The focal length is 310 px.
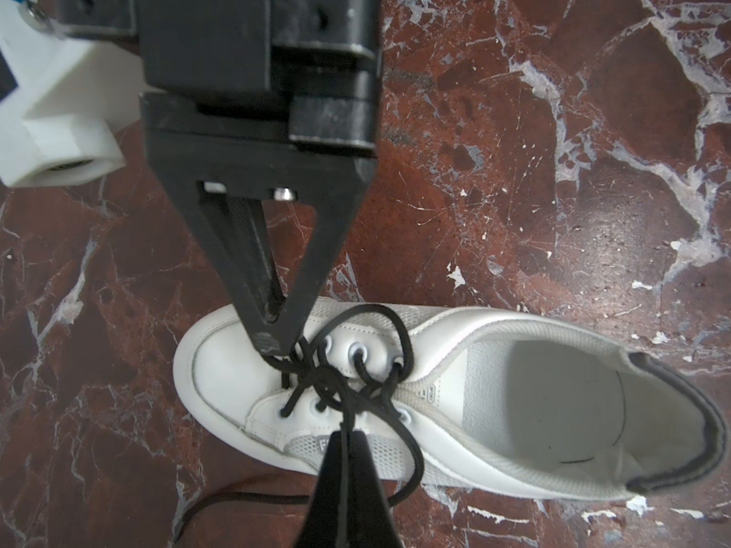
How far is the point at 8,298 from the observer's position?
0.24 m

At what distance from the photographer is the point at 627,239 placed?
18.8 centimetres

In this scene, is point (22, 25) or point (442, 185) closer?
point (22, 25)

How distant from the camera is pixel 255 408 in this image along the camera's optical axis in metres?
0.15

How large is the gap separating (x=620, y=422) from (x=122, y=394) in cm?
30.1

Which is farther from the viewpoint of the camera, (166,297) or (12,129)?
(166,297)

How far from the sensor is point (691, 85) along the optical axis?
0.20 meters

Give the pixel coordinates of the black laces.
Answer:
(330, 384)

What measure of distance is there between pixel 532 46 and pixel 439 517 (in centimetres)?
28.4

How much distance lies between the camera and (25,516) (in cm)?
21.1

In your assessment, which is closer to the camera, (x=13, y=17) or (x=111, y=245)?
(x=13, y=17)

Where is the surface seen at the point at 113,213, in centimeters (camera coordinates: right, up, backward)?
(-20.5, 4.6, -23.8)

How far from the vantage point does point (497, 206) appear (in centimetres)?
20.1

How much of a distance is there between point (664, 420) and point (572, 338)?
0.137ft

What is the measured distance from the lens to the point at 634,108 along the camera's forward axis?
19.9 cm

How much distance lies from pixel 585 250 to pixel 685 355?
71 millimetres

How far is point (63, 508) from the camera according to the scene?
0.21 m

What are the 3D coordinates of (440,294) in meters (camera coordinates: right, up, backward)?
(0.046, -0.012, -0.197)
